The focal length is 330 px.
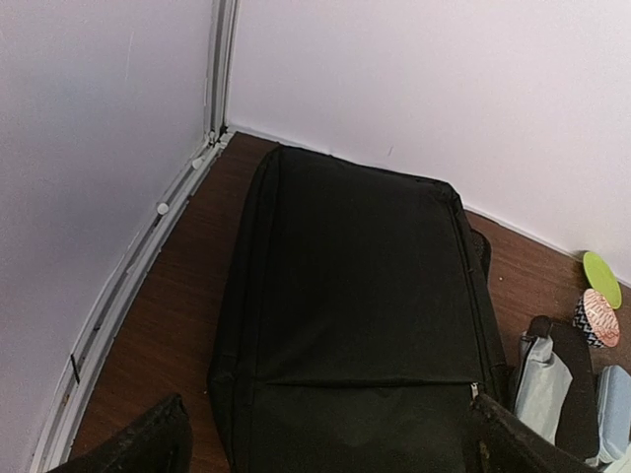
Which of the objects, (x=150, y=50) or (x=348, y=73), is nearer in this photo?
(x=150, y=50)

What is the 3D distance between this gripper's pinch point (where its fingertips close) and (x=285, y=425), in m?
0.190

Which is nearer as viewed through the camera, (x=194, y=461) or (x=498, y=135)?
(x=194, y=461)

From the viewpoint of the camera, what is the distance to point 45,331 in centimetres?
23.6

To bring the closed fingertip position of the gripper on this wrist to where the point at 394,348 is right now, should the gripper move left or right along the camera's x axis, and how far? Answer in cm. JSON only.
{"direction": "right", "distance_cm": 6.8}

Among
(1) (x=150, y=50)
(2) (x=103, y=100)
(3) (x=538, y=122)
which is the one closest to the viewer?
(2) (x=103, y=100)

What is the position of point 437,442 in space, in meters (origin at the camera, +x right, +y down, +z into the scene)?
(0.110, 0.190, 0.271)

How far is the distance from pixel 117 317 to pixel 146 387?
91 mm

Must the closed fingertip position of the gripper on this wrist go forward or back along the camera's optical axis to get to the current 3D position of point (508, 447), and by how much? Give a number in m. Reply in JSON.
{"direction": "back", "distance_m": 0.029}

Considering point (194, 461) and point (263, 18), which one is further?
point (263, 18)

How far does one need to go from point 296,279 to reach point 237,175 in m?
0.234

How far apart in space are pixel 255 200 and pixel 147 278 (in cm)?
15.8

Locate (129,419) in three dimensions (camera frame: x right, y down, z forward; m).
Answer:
(-0.190, 0.169, 0.257)

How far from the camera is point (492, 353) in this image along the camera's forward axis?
34.9cm

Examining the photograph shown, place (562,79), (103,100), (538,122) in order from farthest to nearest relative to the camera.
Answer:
(538,122), (562,79), (103,100)

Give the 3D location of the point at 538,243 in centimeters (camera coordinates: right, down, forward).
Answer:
(44.4, -0.6, 58.9)

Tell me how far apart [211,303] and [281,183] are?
0.515 ft

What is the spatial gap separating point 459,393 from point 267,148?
45.6 centimetres

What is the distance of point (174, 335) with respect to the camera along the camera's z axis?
32.0cm

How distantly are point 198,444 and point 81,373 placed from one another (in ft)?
0.549

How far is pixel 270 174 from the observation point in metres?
0.376

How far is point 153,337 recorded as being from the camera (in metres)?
0.312

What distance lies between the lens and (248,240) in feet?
1.106

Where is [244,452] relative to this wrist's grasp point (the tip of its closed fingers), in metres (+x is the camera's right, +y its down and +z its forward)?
(-0.066, 0.115, 0.137)

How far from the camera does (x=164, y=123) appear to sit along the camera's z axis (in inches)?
15.04

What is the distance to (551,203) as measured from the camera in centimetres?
54.7

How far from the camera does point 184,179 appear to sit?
1.532 ft
